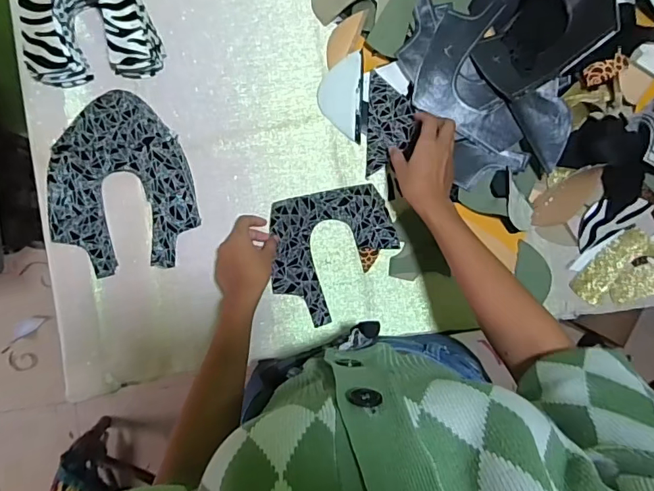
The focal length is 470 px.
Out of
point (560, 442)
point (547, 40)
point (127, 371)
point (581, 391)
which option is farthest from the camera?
point (127, 371)

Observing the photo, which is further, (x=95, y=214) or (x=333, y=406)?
(x=95, y=214)

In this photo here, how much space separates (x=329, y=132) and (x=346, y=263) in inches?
7.49

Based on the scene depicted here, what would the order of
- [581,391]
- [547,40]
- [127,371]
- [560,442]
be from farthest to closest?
[127,371] > [547,40] > [581,391] > [560,442]

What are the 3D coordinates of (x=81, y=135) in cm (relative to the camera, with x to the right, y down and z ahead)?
(-32.8, -14.8, 63.4)

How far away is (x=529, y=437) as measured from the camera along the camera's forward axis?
26.9cm

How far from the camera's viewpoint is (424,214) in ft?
1.85

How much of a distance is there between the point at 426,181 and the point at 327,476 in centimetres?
39.7

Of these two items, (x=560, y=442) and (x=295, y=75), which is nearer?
(x=560, y=442)

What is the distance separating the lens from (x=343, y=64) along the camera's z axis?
0.68m

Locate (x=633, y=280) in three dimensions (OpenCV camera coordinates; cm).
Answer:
(44.3, 5.0, 68.4)

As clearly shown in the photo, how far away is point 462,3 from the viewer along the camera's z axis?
631 mm

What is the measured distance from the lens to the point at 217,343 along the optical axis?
0.52 metres

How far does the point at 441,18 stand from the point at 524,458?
56.8cm

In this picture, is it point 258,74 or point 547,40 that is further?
point 258,74

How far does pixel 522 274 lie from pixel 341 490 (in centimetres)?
52.1

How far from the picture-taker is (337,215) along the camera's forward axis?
0.68m

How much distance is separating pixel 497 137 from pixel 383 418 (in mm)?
477

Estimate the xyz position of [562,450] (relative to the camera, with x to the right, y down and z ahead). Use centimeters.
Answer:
(14.3, 12.4, 28.7)

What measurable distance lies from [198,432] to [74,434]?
1.15 meters

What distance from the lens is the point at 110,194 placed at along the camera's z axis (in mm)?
658

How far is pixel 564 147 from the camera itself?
2.098ft

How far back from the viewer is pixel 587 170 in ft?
2.16
